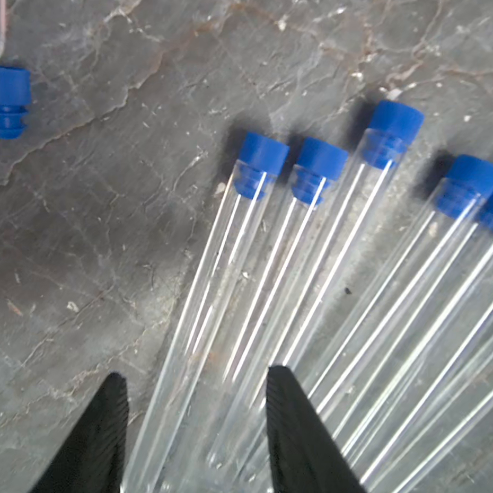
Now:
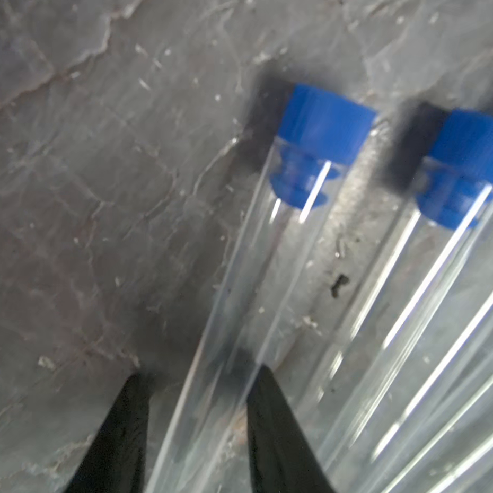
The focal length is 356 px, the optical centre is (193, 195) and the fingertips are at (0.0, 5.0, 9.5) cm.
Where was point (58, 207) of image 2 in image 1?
[90, 197]
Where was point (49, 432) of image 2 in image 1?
[70, 362]
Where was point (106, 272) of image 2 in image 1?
[117, 241]
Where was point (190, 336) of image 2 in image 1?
[169, 285]
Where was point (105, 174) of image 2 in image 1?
[120, 176]
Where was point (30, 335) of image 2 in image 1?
[64, 285]
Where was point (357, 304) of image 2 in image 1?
[270, 260]
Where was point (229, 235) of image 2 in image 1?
[195, 216]
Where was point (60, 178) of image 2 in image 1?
[92, 179]
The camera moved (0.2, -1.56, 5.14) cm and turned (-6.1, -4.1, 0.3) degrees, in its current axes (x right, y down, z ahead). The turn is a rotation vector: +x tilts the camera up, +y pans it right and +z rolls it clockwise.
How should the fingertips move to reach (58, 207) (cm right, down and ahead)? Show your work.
Match in image 1: (90, 197)
Lens distortion: small
Without the rotation = (90, 197) rotated by (6.1, 4.1, -0.3) degrees = (117, 160)
Parallax in x = 117 - 58 = 59 px
Pixels from centre = 117 - 193 = -76 px
Depth = (focal length * move right - pixels from centre * move ahead) / parallax = (356 * 0.2 - (-76) * 5.14) / 59 = (71.2 - (-390.64)) / 59 = 461.84 / 59 = 7.8 cm
Right of the camera = (x - centre x) * depth / focal length = (58 - 193) * 7.8 / 356 = -3.0 cm
Down from the camera = (y - centre y) * depth / focal length = (207 - 195) * 7.8 / 356 = 0.3 cm
Offset = (right, down, depth) - fingertips = (-3.0, 0.3, 7.8) - (0.0, 5.0, 9.5) = (-3.0, -4.7, -1.7) cm
Is that point where the fingertips would close? no
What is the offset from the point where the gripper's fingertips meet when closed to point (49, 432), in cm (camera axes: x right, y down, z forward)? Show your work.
Match in image 1: (70, 362)
Lens distortion: small
Without the rotation = (70, 362) rotated by (6.1, 4.1, -0.3) degrees = (103, 315)
Parallax in y = 315 - 432 = -117 px
Pixels from centre = 315 - 195 = 120 px
Depth = (focal length * move down - pixels from centre * move ahead) / parallax = (356 * (-1.56) - 120 * 5.14) / (-117) = (-555.36 - 616.8) / (-117) = -1172.16 / (-117) = 10.0 cm
Right of the camera ~ -4.1 cm
Down from the camera ~ 6.3 cm
Offset = (right, down, depth) - fingertips = (-4.1, 6.3, 10.0) - (0.0, 5.0, 9.5) = (-4.1, 1.3, 0.5) cm
Is that point where the fingertips would close? maybe
